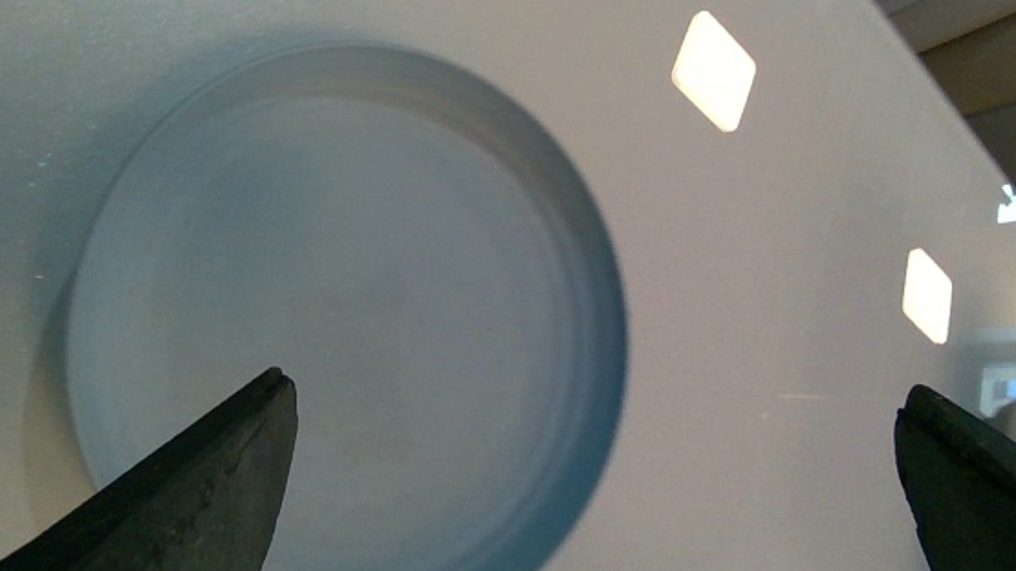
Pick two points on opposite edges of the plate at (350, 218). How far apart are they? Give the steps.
Actual size: about 20.7 cm
Edge pixels: (147, 137), (561, 541)
Apparent size = sqrt((561 - 147)^2 + (541 - 137)^2) = 578 px
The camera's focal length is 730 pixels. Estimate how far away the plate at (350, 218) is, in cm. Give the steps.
Depth = focal length * actual size / apparent size = 730 * 20.7 / 578 = 26.1 cm
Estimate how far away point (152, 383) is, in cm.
22.3
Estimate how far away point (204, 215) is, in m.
0.240
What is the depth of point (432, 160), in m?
0.295
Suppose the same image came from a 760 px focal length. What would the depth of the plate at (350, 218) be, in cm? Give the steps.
Depth = focal length * actual size / apparent size = 760 * 20.7 / 578 = 27.2 cm
